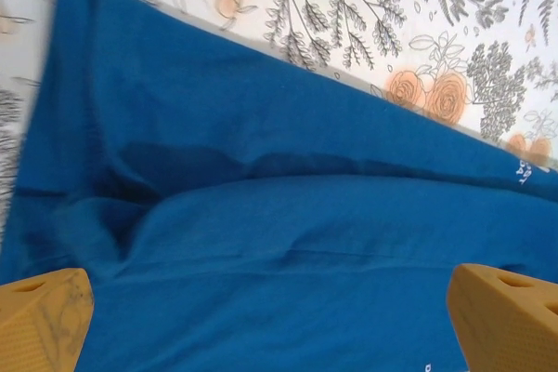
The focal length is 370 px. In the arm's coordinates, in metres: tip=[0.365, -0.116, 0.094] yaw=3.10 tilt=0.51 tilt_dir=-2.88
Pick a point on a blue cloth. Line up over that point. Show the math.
Blue cloth: at (260, 218)
Where the gripper would land: (183, 183)
Offset right in the image ≈ 0.033 m
Offset up in the image ≈ -0.022 m
Image right, in the arm's axes = (cos(yaw), sin(yaw)) = (cos(3.10), sin(3.10)) = (-0.999, 0.042)
Image up, in the arm's axes = (-sin(yaw), cos(yaw)) = (-0.042, -0.999)
Move = offset right × image right + offset up × image up = 0.033 × (-0.999, 0.042) + (-0.022) × (-0.042, -0.999) = (-0.032, 0.023) m
Goal = tip + move = (0.365, -0.116) + (-0.032, 0.023) = (0.333, -0.093) m
Length of the move = √((-0.032)² + 0.023²) = 0.039 m
Lined up already (within 0.02 m)? 0.039 ≥ 0.02, so no
